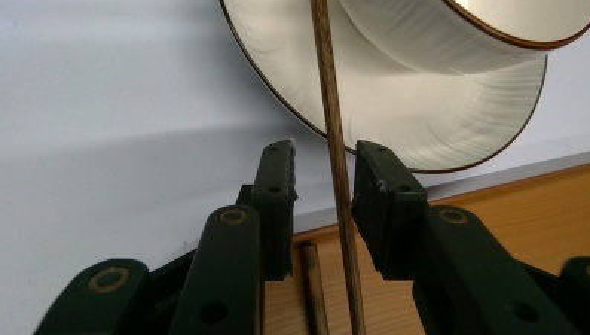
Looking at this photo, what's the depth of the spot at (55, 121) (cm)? 11.8 centimeters
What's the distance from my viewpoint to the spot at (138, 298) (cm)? 5.6 centimeters
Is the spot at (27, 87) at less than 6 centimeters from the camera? No
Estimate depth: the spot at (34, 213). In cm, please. 11.2 centimeters
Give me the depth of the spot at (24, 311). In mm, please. 107 millimeters
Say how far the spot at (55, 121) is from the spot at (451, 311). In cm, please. 13.8 centimeters
